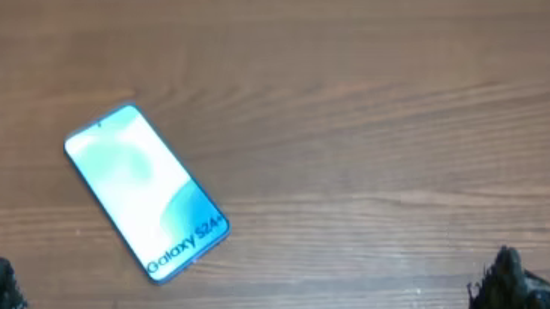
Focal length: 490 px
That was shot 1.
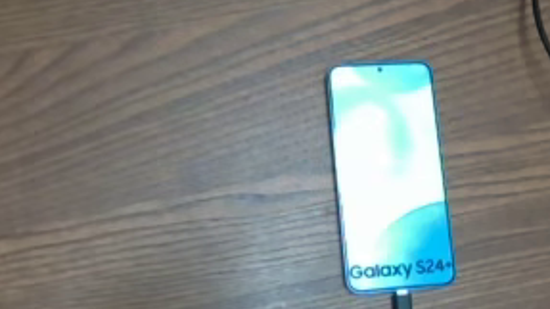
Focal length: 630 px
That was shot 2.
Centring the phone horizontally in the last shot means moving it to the left.
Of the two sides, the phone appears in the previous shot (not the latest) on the left.
